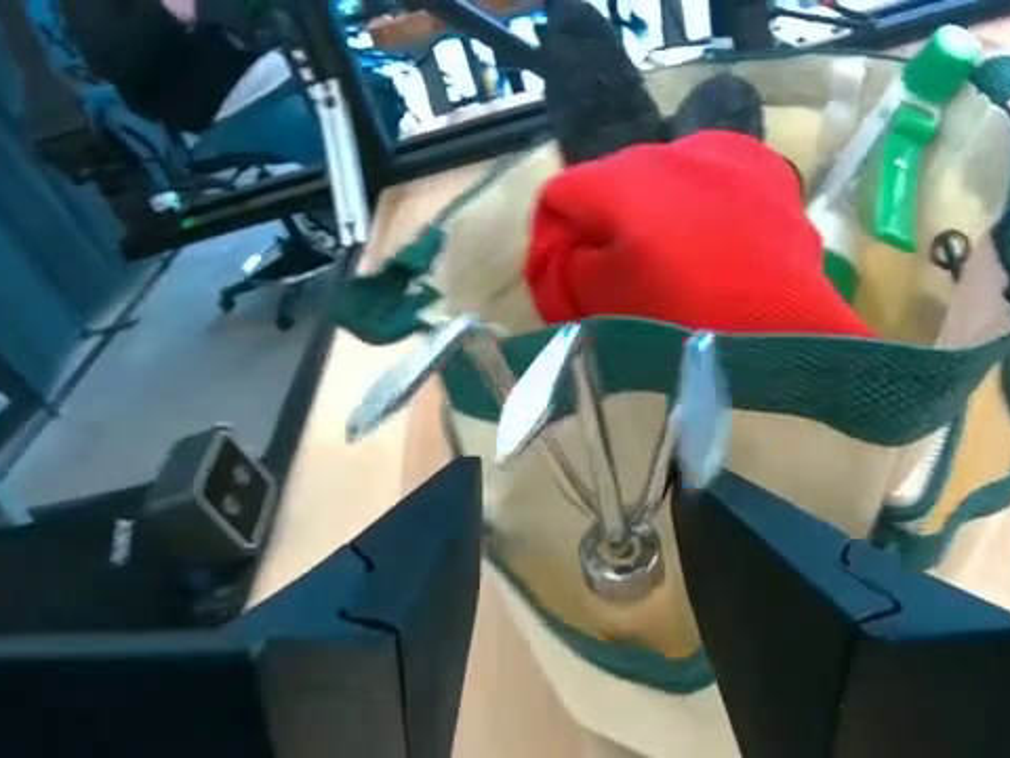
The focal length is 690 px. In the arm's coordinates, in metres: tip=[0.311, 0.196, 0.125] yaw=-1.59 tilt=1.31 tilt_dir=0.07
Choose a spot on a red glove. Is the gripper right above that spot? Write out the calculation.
Red glove: at (672, 232)
Going straight down, the gripper lands: below the picture
Gap right in the picture ≈ 0.023 m
Gap up in the picture ≈ 0.042 m
Picture right, in the arm's axes = (cos(yaw), sin(yaw)) = (cos(-1.59), sin(-1.59)) = (-0.019, -1.000)
Picture up, in the arm's axes = (-sin(yaw), cos(yaw)) = (1.000, -0.019)
Move = gap right × picture right + gap up × picture up = 0.023 × (-0.019, -1.000) + 0.042 × (1.000, -0.019) = (0.042, -0.024) m
New position = tip + move = (0.311, 0.196) + (0.042, -0.024) = (0.353, 0.172) m
Length of the move = √(0.042² + (-0.024)²) = 0.048 m
Lined up (within 0.02 m)? 0.048 ≥ 0.02, so no
